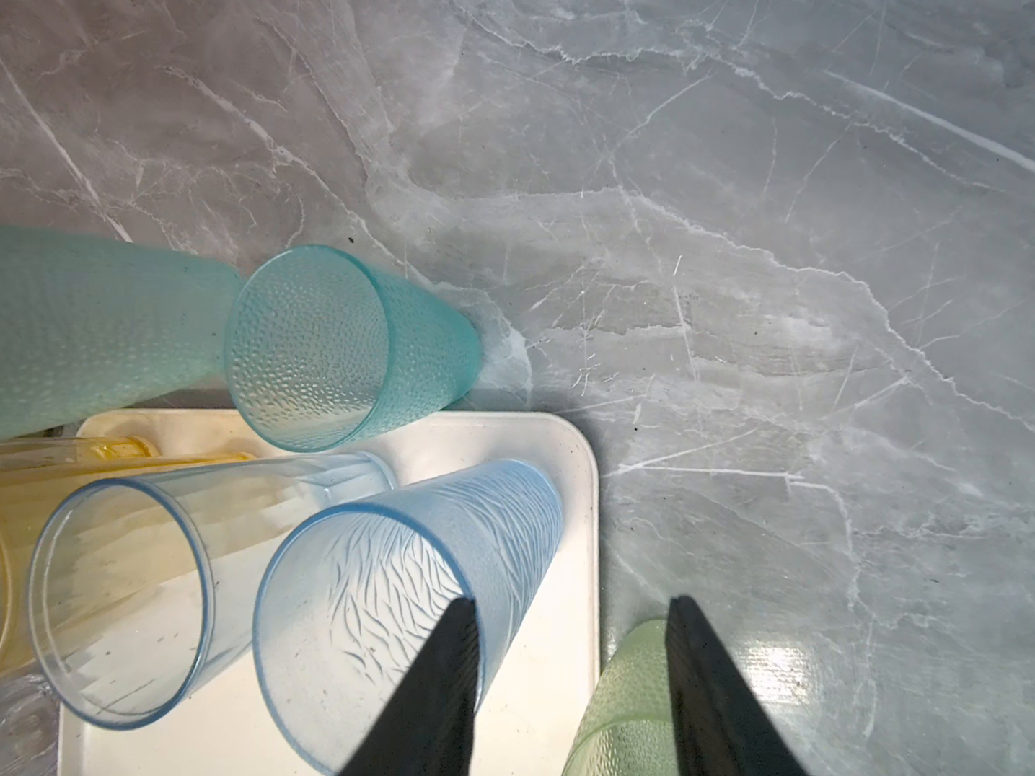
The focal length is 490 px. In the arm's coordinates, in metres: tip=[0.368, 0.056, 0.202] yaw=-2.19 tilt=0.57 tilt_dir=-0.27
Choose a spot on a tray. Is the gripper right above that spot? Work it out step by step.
Tray: at (218, 745)
Spot straight below the gripper: (645, 461)
Offset right in the picture ≈ -0.286 m
Offset up in the picture ≈ -0.186 m
Picture right, in the arm's axes = (cos(yaw), sin(yaw)) = (cos(-2.19), sin(-2.19)) = (-0.580, -0.814)
Picture up, in the arm's axes = (-sin(yaw), cos(yaw)) = (0.814, -0.580)
Move = offset right × picture right + offset up × picture up = -0.286 × (-0.580, -0.814) + (-0.186) × (0.814, -0.580) = (0.014, 0.341) m
Target = tip + move = (0.368, 0.056) + (0.014, 0.341) = (0.382, 0.397) m
Distance to move = √(0.014² + 0.341²) = 0.341 m
Lined up (within 0.02 m)? 0.341 ≥ 0.02, so no
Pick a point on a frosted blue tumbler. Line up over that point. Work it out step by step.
Frosted blue tumbler: at (353, 354)
Spot straight below the gripper: (645, 461)
Offset right in the picture ≈ -0.106 m
Offset up in the picture ≈ 0.054 m
Picture right, in the arm's axes = (cos(yaw), sin(yaw)) = (cos(-2.19), sin(-2.19)) = (-0.580, -0.814)
Picture up, in the arm's axes = (-sin(yaw), cos(yaw)) = (0.814, -0.580)
Move = offset right × picture right + offset up × picture up = -0.106 × (-0.580, -0.814) + 0.054 × (0.814, -0.580) = (0.105, 0.055) m
Target = tip + move = (0.368, 0.056) + (0.105, 0.055) = (0.473, 0.111) m
Distance to move = √(0.105² + 0.055²) = 0.119 m
Lined up already (within 0.02 m)? 0.119 ≥ 0.02, so no
